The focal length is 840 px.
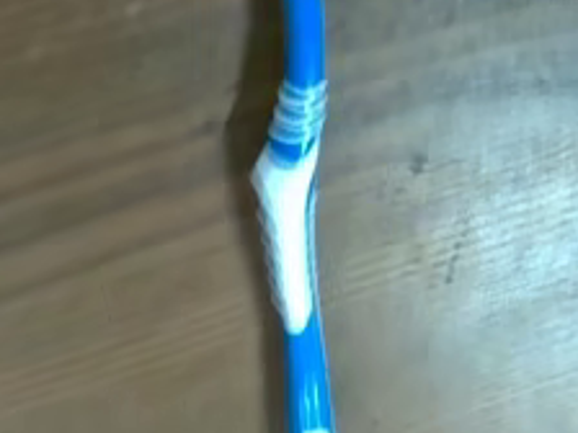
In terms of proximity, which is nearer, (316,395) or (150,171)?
(150,171)

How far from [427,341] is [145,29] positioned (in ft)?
0.316

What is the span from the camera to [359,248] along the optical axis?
0.177 metres

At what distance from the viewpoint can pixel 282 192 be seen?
0.524 ft

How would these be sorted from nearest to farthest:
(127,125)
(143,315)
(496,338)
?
1. (127,125)
2. (143,315)
3. (496,338)

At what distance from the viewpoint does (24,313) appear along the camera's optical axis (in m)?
0.167

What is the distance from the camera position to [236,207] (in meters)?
0.165

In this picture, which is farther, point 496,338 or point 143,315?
point 496,338

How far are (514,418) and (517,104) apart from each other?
0.086 meters

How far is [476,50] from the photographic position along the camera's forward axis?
160 mm

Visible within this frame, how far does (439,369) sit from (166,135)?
0.089m

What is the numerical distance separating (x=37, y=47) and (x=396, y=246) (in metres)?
0.083

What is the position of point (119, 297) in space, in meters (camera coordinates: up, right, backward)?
(-0.017, -0.035, -0.170)

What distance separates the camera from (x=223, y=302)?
176mm

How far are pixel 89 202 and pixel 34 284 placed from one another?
21 mm

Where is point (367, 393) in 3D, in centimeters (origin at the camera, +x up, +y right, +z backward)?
(-4.1, 1.8, -19.7)

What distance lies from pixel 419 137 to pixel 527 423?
9.0 centimetres

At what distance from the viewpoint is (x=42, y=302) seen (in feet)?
0.547

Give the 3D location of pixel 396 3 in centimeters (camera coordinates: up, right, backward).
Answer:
(3.8, 1.9, -15.2)

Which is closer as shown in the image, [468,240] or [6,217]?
[6,217]

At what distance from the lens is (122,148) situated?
0.154 m

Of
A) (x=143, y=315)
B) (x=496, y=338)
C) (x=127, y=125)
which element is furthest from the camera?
(x=496, y=338)

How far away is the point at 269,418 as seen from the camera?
195mm
